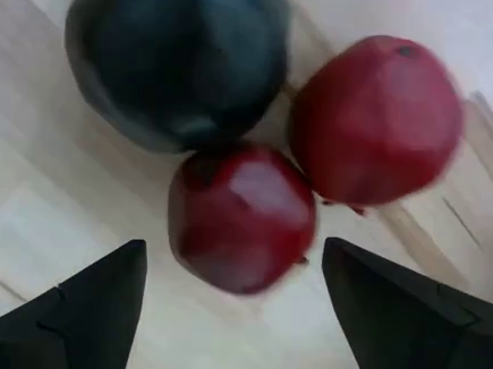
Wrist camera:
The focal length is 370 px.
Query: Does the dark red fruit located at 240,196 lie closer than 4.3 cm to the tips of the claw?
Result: yes
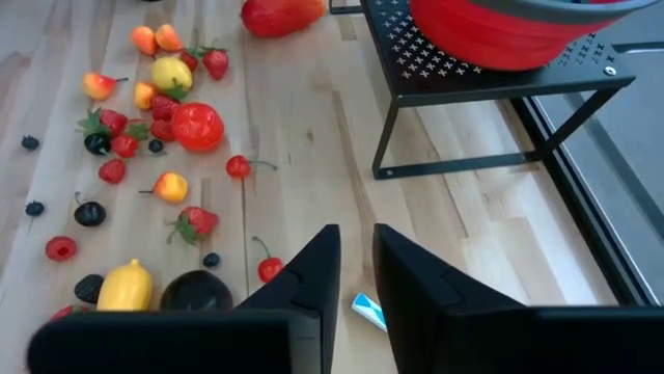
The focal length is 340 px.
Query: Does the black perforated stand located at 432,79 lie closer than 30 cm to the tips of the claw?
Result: yes
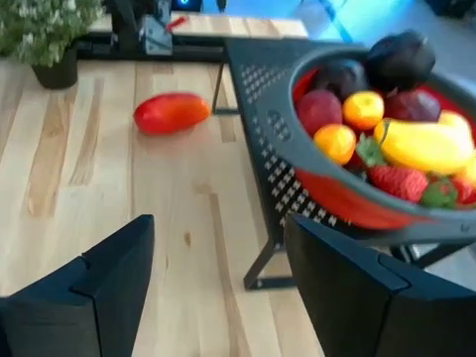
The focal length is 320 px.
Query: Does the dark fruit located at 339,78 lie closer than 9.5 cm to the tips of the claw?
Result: no
